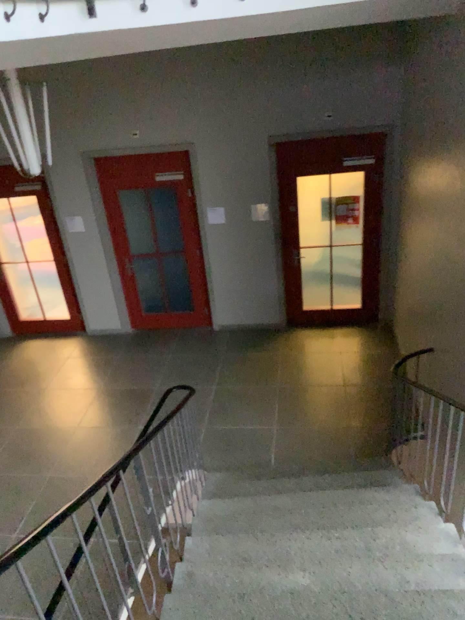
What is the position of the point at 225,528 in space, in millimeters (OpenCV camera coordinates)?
(-39, 1426, 3287)

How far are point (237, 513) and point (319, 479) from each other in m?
0.92

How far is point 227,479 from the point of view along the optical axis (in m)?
4.26

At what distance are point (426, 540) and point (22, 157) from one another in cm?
385

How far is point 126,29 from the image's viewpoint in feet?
9.29

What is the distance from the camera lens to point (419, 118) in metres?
4.16

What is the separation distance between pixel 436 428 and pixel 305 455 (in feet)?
3.78

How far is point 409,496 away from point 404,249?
2138mm

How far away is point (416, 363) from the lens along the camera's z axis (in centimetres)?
481

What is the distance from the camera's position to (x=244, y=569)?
9.01 feet

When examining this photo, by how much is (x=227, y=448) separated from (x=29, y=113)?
3.30m

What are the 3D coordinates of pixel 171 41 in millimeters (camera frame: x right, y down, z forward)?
(-351, -1546, 3055)

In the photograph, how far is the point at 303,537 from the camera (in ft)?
10.2

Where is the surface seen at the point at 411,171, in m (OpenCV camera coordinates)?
(1.53, -1.12, 4.40)

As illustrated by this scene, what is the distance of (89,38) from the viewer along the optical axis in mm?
2863

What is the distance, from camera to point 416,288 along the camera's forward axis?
4730 mm

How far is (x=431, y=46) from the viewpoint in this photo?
384cm
